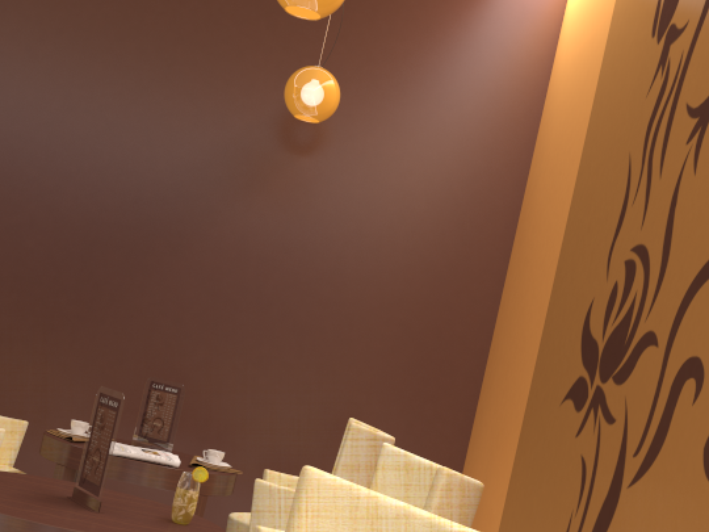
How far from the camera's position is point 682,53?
3937 mm

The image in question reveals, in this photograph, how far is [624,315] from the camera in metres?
3.85

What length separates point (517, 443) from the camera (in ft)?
17.0

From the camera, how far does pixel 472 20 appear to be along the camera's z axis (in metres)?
6.92

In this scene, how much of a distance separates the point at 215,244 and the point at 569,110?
2.12m

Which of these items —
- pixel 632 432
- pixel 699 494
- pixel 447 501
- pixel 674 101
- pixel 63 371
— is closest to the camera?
pixel 699 494

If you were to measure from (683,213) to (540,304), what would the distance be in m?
2.04

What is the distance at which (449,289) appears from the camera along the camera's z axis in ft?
22.2

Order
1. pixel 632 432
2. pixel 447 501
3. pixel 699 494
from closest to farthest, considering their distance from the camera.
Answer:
pixel 699 494 → pixel 447 501 → pixel 632 432

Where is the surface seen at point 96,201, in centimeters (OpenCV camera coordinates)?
(-146, -36, 662)

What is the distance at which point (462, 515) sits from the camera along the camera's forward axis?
10.4ft

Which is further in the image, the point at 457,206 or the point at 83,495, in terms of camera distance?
the point at 457,206

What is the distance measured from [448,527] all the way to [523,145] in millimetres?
5112

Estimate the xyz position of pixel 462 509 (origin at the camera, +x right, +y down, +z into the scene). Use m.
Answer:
(0.30, 0.67, 3.16)

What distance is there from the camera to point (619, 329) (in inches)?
153

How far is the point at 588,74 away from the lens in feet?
18.5

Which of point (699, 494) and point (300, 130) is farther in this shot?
point (300, 130)

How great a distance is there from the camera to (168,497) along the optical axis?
6.55 metres

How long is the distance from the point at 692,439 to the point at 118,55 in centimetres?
468

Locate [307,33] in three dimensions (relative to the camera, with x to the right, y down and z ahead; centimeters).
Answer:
(-27, -134, 684)

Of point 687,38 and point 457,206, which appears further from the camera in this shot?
point 457,206

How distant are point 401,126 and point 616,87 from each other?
2.11m

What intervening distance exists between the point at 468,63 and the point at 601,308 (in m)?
3.01
